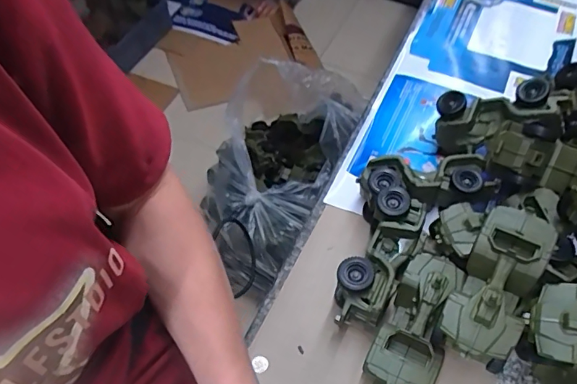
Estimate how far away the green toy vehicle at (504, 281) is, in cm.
51.5
